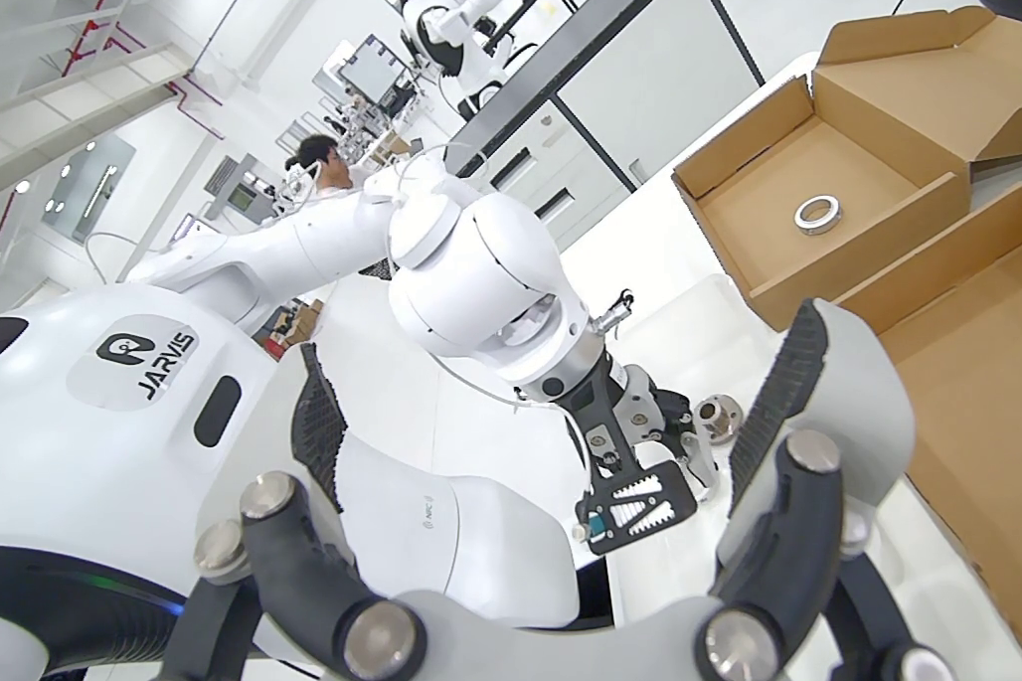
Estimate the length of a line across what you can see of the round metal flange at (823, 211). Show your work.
Real span ≈ 5.3 cm
Opposite edges: (797, 225), (839, 203)
Span in pixels = sqrt((839 - 797)^2 + (225 - 203)^2) = 47 px
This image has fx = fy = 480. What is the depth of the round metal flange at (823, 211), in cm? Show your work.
Depth = focal length * real span / span in pixels = 480 * 5.3 / 47 = 54.1 cm
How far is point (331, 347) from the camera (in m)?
4.767
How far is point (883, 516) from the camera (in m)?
0.359
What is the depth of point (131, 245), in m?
5.269
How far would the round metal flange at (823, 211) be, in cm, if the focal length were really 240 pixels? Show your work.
Depth = focal length * real span / span in pixels = 240 * 5.3 / 47 = 27.1 cm
